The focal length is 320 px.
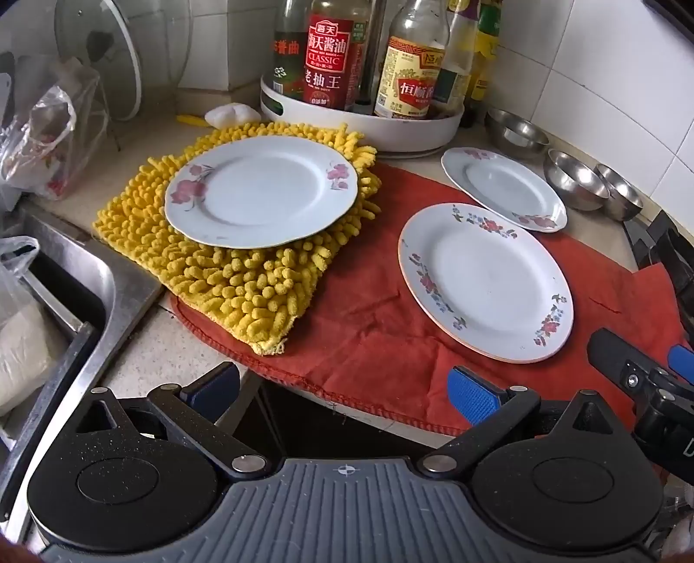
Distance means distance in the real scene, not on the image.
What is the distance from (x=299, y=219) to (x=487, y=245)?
175mm

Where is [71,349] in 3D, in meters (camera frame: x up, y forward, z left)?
(-0.044, 0.175, 0.204)

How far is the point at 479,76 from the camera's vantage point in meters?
0.400

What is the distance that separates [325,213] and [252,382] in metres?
0.140

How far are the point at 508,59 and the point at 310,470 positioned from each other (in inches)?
25.12

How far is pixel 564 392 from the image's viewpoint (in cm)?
20.7

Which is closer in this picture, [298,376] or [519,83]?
[298,376]

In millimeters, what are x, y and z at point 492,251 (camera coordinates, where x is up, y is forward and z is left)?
(36, 280, -139)

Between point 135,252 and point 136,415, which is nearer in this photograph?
point 136,415

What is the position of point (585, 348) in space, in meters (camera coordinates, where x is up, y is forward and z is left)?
(-0.053, 0.232, -0.219)

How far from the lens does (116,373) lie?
177mm

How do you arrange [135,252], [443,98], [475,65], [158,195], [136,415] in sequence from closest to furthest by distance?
[136,415], [135,252], [158,195], [443,98], [475,65]

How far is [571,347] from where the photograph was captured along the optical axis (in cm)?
23.1

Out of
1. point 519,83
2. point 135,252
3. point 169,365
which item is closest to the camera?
point 169,365

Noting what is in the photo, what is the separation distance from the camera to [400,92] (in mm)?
299

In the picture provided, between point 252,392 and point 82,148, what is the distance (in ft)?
1.238

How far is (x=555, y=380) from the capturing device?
0.693 ft

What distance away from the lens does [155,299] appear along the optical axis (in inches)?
8.44

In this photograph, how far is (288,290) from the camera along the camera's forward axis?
0.219 metres

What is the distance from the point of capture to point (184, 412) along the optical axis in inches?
2.95

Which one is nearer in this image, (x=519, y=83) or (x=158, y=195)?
(x=158, y=195)

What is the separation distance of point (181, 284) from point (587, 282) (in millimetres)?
387

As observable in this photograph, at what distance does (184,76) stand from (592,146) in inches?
28.62
